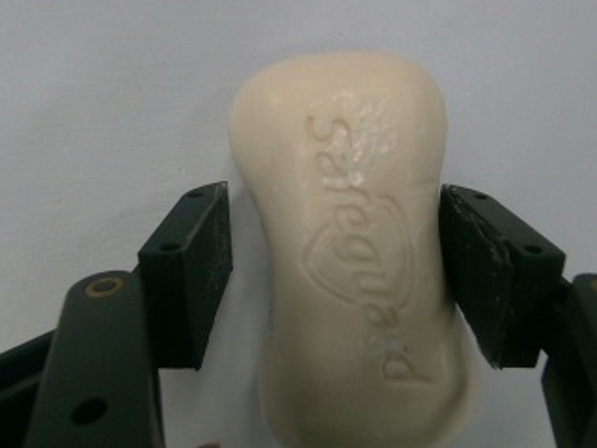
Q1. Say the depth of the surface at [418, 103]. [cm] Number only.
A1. 7.9

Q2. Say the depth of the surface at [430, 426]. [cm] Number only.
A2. 7.7

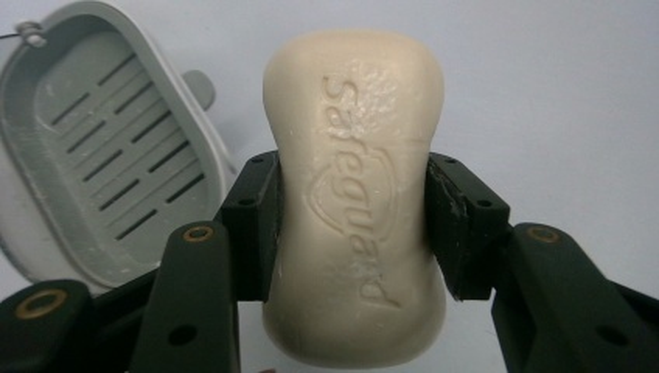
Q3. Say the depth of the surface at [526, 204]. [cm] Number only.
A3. 19.4

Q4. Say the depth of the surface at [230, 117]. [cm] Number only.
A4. 19.1

